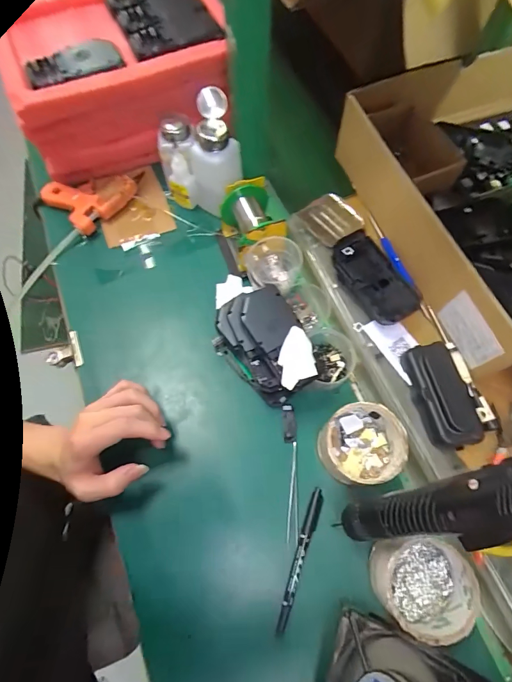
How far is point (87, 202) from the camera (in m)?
0.540
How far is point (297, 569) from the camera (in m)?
0.378
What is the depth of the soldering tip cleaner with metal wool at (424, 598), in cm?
34.7
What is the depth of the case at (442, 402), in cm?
38.0
